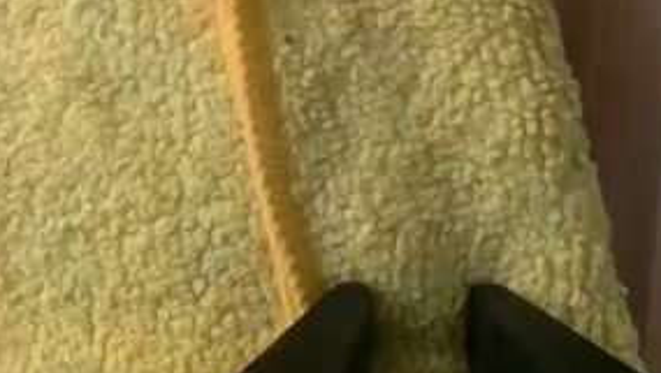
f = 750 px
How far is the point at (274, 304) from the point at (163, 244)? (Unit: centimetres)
2.0 cm.
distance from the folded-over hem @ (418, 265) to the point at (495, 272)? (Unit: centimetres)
1.0 cm.
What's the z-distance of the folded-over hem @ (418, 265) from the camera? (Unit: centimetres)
10.0 cm.
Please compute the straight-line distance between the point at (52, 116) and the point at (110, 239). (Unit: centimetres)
2.4 cm.
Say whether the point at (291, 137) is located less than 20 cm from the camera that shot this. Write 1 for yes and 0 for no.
1
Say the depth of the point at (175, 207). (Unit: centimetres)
11.4 cm.
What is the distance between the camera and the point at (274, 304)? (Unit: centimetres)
10.8 cm.
